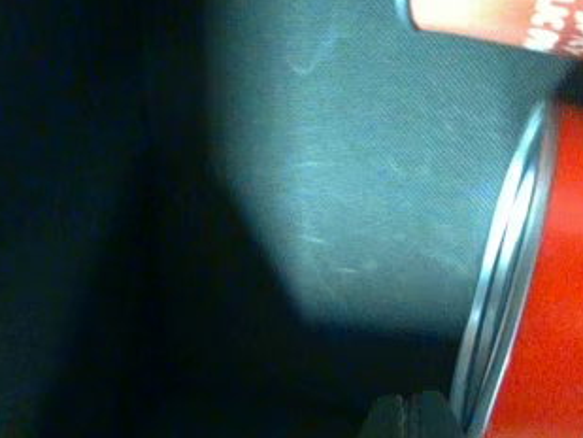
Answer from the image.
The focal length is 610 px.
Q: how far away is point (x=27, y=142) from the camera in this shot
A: 126 millimetres
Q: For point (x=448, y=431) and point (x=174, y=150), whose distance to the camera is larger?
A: Point (x=174, y=150)
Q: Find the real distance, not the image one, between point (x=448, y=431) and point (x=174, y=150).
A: 108 millimetres
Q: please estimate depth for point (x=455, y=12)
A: 86 millimetres
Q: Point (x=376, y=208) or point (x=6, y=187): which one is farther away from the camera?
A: Point (x=376, y=208)
